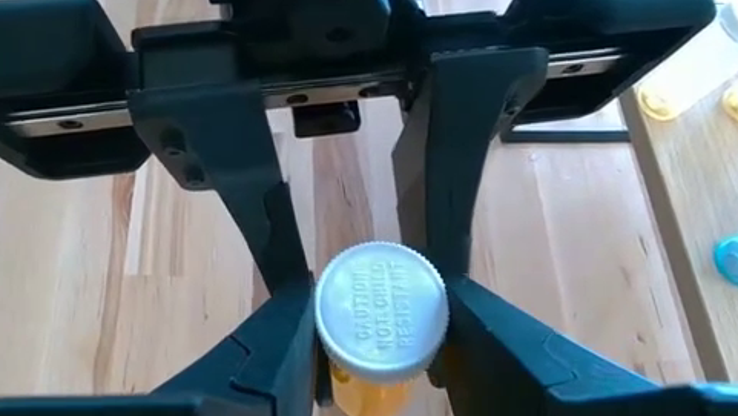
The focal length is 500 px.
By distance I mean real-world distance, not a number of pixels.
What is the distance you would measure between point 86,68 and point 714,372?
0.838ft

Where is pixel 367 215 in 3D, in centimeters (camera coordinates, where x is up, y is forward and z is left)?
(-0.6, 36.8, 0.2)

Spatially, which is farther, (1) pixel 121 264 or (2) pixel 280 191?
(1) pixel 121 264

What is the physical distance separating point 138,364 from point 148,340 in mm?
16

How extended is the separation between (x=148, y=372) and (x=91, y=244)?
97 millimetres

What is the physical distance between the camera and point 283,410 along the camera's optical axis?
2.48 inches

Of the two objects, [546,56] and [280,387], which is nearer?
[280,387]

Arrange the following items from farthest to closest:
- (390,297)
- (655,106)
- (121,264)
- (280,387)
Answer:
1. (121,264)
2. (655,106)
3. (390,297)
4. (280,387)

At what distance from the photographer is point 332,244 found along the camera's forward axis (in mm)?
355

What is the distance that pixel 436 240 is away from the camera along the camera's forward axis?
0.433 ft

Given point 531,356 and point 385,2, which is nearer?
point 531,356

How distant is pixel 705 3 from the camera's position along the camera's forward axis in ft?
0.434

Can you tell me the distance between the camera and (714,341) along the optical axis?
218 millimetres

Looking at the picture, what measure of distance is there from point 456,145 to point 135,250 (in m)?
0.277

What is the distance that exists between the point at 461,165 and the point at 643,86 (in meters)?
0.182

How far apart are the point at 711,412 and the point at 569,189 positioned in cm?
39.1

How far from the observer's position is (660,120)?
257 millimetres

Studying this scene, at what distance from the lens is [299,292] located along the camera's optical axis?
9.2 cm

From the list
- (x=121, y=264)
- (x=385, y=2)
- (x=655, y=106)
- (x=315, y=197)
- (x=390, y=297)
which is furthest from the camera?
(x=315, y=197)

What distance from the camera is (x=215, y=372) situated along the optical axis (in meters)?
0.062

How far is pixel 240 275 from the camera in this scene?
33.7 centimetres

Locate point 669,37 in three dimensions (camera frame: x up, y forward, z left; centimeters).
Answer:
(4.5, 13.5, -7.8)

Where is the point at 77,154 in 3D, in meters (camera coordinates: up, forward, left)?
(0.016, 0.141, 0.087)
